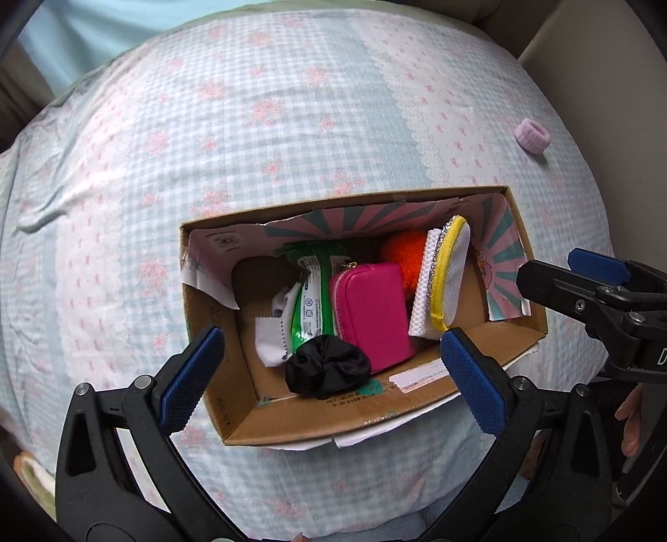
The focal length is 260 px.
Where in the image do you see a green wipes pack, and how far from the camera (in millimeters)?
(310, 300), 233 millimeters

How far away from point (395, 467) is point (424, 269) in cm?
25.5

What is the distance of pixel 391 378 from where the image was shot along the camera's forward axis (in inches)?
8.35

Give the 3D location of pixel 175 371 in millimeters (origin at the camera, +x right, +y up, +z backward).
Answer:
(-57, -42, -72)

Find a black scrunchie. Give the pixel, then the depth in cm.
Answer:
[328, 371], 20.2 cm

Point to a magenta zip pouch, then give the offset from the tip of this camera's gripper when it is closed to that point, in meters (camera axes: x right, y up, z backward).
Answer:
[371,312], offset (0.032, -0.015, -0.087)

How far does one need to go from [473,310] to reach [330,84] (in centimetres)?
38.2

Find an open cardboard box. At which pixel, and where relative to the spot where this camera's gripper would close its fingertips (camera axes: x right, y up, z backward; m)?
(333, 421), offset (0.000, -0.089, -0.032)

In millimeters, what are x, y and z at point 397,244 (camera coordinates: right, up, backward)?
(61, 11, -242)

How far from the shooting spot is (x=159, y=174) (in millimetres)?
278

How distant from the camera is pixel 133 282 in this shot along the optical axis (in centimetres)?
24.8

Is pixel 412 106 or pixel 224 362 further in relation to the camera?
pixel 412 106

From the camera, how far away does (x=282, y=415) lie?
0.603 ft

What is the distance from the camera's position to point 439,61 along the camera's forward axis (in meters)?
0.38

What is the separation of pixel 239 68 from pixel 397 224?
36.9cm

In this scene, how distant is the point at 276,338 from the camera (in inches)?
9.09

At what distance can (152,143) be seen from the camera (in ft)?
0.94

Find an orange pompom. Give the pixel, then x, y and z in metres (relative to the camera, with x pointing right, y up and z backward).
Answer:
(402, 256), at (0.064, -0.001, -0.235)

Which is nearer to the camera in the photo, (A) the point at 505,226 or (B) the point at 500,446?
(B) the point at 500,446

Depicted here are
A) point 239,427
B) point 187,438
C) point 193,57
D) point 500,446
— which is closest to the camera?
point 500,446

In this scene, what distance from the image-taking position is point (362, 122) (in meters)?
0.33

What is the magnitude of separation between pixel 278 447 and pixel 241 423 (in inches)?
1.71

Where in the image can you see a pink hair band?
[531,137]
